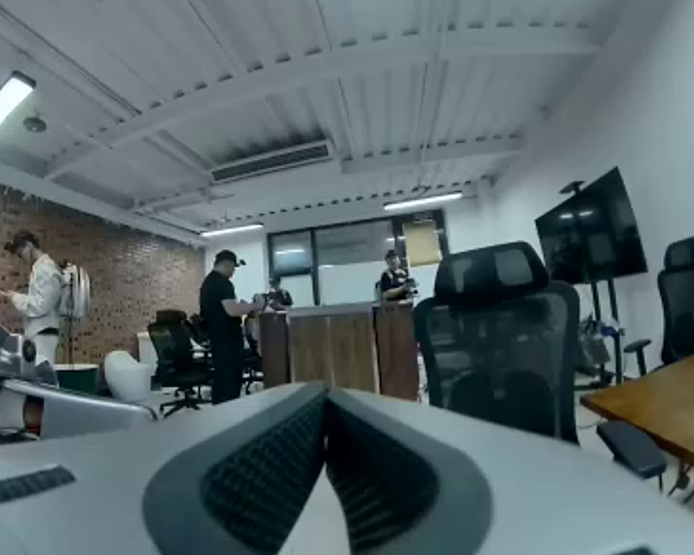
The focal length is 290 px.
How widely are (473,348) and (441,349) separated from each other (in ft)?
0.316

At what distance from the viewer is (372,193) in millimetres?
4416

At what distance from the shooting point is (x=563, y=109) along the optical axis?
6.841 feet

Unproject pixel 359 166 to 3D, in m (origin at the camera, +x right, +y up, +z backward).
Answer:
(0.162, 1.335, -3.324)

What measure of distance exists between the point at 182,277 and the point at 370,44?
4.576 m

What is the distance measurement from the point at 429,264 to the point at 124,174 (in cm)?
444.5

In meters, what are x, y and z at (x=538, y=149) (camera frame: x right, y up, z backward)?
(2.118, 1.345, -2.675)

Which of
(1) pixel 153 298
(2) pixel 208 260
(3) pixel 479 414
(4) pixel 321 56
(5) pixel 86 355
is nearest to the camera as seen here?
(3) pixel 479 414

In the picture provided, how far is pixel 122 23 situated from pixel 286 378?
277.0 centimetres

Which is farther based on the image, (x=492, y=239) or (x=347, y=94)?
(x=492, y=239)

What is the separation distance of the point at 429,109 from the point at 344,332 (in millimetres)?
2180

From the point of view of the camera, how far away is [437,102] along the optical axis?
233.0 cm

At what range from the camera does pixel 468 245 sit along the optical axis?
4.436 metres

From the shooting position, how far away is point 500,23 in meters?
1.435

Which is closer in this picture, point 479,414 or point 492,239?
point 479,414

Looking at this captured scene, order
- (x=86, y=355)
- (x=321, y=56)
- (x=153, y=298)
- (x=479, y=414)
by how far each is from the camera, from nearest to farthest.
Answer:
(x=479, y=414)
(x=321, y=56)
(x=86, y=355)
(x=153, y=298)

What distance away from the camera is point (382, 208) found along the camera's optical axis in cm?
440.6

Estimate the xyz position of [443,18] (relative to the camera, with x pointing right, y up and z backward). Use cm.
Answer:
(63.7, 159.6, -135.9)

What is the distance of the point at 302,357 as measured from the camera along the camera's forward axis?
2.258m

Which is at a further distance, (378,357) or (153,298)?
(153,298)

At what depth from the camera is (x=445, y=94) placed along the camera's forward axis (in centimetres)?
223.8

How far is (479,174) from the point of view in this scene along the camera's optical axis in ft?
13.563

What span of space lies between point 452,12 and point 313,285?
390.1cm
